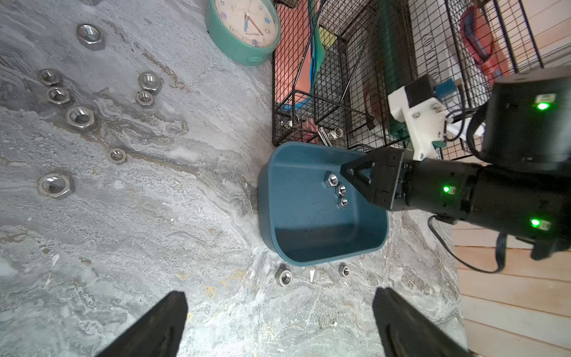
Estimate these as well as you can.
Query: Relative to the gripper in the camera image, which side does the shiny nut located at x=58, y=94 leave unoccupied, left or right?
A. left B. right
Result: B.
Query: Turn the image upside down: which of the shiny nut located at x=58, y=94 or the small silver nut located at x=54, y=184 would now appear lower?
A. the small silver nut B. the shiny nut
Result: B.
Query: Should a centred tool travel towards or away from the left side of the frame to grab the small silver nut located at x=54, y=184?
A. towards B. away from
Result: A.
